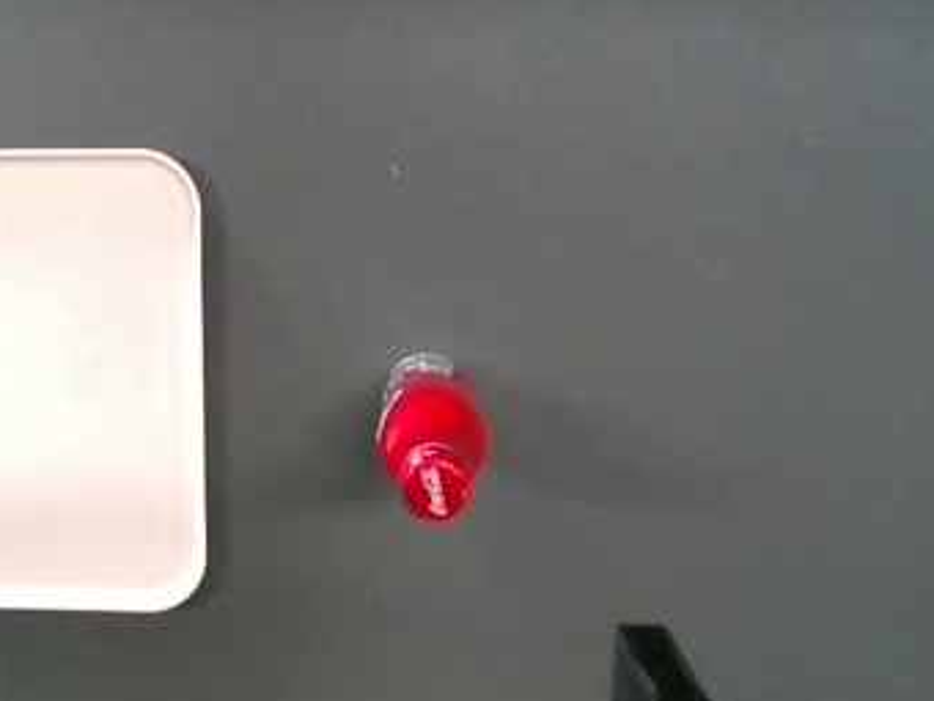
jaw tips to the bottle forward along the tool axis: 29.1 cm
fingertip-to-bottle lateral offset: right: 4.0 cm
